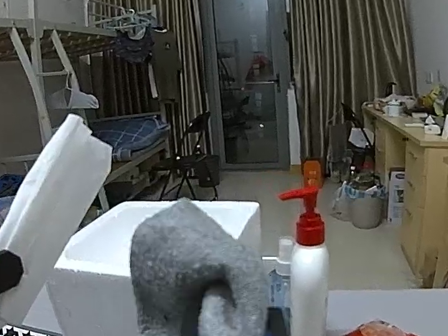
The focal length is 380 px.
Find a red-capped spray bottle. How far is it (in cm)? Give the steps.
Position in the image: (309, 260)
Edge pixels: (290, 273), (328, 270)
Span in the image = sqrt((328 - 290)^2 + (273 - 270)^2) = 38 px
Real span: about 3.6 cm
Distance from the camera = focal length * real span / span in the image = 380 * 3.6 / 38 = 36.0 cm
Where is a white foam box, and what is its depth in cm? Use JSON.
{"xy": [91, 294], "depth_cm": 31.4}
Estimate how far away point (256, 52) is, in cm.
367.7
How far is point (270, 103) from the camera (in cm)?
383.7
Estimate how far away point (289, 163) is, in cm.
400.8
